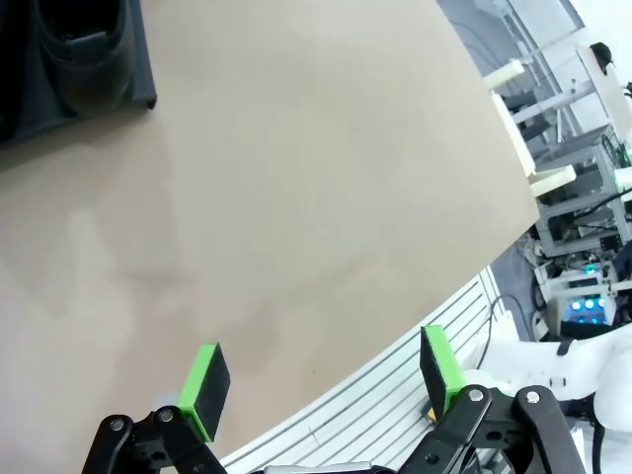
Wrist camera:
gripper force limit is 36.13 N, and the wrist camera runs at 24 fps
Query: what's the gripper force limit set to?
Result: 36.13 N
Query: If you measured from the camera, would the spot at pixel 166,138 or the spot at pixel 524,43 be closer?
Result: The spot at pixel 166,138
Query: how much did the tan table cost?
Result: can't tell from the photo
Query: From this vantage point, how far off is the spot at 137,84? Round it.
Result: 27 cm
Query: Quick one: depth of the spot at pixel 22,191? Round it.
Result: 27 cm
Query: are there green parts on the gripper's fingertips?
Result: yes, bright green
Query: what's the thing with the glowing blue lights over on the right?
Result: it looks like some kind of electronic box with lit-up blue lights on it.
